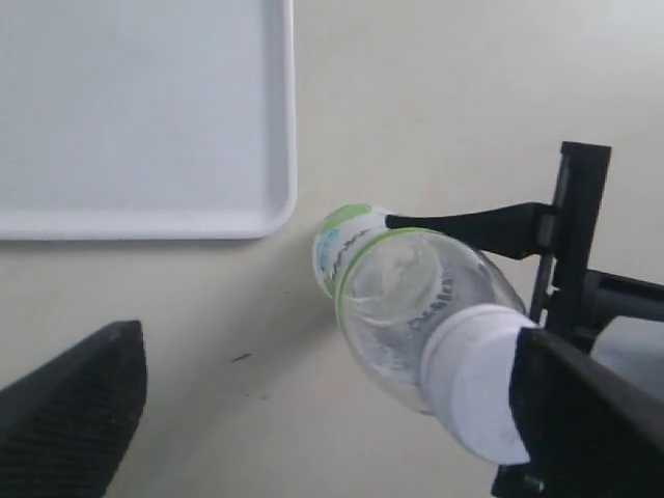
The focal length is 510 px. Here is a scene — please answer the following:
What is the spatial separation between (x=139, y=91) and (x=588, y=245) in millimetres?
290

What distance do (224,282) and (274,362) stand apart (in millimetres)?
66

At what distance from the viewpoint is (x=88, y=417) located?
3.71 inches

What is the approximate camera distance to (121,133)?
34.7cm

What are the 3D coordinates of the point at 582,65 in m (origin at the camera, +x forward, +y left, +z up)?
(0.398, -0.195, 0.124)

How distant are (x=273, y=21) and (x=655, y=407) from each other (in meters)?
0.341

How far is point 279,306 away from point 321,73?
170 millimetres

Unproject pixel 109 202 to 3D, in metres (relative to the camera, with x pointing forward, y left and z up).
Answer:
(0.345, 0.148, 0.016)

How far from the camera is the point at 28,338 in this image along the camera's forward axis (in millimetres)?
338

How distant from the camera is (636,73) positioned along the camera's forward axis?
0.405m

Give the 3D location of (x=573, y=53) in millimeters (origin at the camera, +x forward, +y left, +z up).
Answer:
(397, -187, 133)

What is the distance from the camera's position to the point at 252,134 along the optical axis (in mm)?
359

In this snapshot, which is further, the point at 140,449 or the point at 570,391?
the point at 140,449

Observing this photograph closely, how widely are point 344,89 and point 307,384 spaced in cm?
21.3

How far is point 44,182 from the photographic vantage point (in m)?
0.339

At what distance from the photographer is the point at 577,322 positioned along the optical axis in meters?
0.202

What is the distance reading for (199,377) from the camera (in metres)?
0.353

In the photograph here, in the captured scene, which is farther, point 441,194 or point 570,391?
point 441,194

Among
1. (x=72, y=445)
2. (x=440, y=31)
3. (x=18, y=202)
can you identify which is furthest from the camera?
(x=440, y=31)

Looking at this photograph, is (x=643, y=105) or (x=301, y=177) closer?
(x=301, y=177)

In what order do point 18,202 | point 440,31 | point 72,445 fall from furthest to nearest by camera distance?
point 440,31
point 18,202
point 72,445

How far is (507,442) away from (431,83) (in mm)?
291

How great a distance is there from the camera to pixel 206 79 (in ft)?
1.167
